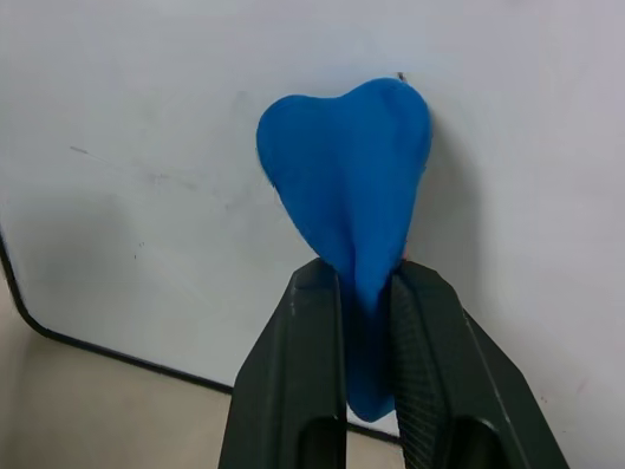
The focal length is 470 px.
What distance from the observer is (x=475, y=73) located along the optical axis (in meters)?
0.099

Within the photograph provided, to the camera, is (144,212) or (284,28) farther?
(144,212)

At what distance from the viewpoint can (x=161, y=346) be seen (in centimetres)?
17.8

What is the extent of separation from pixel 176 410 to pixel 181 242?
7.0 centimetres

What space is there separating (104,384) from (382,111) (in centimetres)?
14.9

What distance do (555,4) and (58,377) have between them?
0.639 feet

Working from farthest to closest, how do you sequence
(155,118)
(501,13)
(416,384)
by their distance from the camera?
1. (155,118)
2. (501,13)
3. (416,384)

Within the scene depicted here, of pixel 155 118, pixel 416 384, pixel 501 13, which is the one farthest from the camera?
pixel 155 118

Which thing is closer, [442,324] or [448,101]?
[442,324]

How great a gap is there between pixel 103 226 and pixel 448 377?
0.121 meters

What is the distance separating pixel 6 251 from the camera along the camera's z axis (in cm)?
16.6

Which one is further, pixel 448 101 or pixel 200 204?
pixel 200 204

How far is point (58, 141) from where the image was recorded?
134mm

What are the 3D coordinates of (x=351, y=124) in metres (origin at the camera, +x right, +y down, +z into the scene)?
(0.008, -0.022, 0.092)

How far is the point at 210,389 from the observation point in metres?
0.177

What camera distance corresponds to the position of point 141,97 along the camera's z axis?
122 millimetres

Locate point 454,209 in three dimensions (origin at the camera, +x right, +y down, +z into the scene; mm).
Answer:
(35, -6, 115)

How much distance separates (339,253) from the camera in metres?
0.090

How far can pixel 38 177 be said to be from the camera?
0.468ft

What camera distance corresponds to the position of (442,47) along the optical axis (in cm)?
9.8

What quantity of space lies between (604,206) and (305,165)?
70 millimetres

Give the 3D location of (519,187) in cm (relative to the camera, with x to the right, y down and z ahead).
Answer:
(4.8, -1.1, 10.9)

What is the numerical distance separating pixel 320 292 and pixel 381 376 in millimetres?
22
